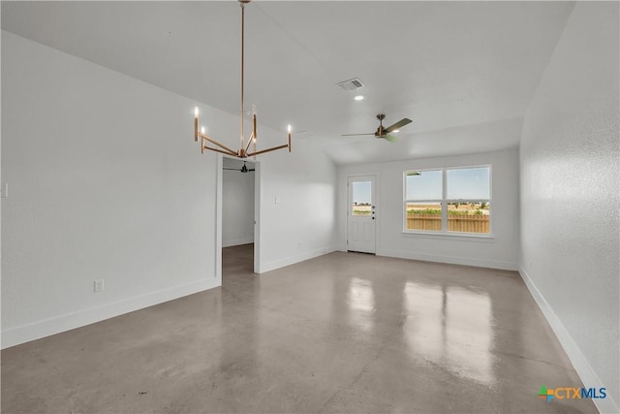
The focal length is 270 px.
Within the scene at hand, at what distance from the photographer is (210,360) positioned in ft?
7.28

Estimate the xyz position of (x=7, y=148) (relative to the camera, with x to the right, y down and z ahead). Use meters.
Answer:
(-2.70, -0.52, 2.40)

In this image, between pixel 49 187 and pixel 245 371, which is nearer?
pixel 245 371

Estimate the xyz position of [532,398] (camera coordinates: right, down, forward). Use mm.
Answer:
(1487, 1277, 1798)

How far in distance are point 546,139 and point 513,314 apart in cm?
204

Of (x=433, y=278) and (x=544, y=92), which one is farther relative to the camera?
(x=433, y=278)

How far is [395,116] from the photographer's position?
4.43 meters

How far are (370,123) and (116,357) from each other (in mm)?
4639

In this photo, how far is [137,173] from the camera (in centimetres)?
328

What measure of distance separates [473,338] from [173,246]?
3.68 meters

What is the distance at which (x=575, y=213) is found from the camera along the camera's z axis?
2.09 m

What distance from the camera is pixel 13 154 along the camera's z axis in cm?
243

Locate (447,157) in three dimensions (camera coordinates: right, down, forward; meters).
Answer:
(3.13, -1.13, 6.14)

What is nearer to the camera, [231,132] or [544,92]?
[544,92]

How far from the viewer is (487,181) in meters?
5.78

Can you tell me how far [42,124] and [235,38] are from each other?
206 cm

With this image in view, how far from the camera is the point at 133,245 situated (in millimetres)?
3246

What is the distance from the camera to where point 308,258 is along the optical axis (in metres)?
6.37

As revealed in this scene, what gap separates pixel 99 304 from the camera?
2.96 meters

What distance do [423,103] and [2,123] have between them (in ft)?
15.4

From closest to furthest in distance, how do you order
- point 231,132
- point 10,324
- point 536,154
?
point 10,324 < point 536,154 < point 231,132

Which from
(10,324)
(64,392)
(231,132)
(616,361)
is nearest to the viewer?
(616,361)

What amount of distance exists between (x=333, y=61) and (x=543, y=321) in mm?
3656
